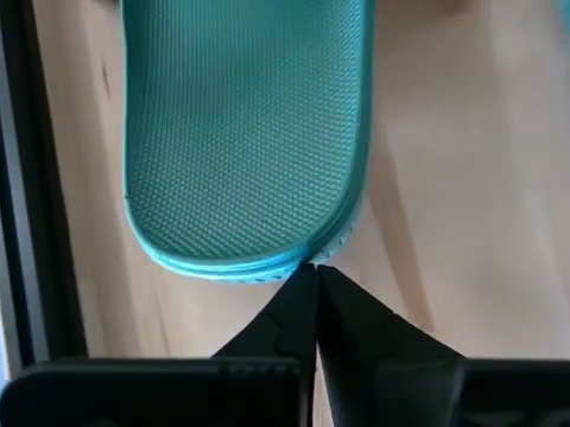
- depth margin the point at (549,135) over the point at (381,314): 5.8 cm.
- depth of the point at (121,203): 16.3 cm.
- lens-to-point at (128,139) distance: 13.3 cm.
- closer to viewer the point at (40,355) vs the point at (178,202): The point at (178,202).
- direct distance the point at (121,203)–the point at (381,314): 12.8 cm.
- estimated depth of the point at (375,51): 14.7 cm.
